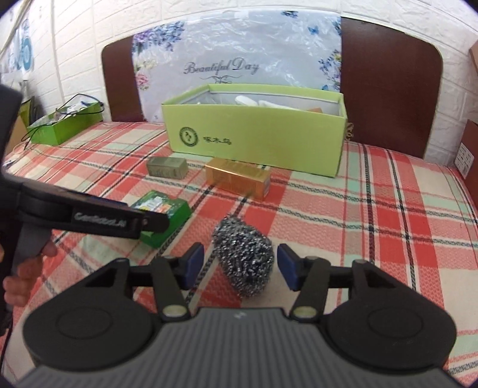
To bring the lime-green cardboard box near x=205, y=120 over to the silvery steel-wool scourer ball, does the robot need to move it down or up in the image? Down.
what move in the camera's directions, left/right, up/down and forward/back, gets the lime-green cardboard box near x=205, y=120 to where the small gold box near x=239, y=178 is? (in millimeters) 51 millimetres to the right / 90 millimetres down / 49 millimetres back.
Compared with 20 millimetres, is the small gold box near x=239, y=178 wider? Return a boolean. True
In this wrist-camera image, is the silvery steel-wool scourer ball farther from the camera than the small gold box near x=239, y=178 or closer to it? Closer.
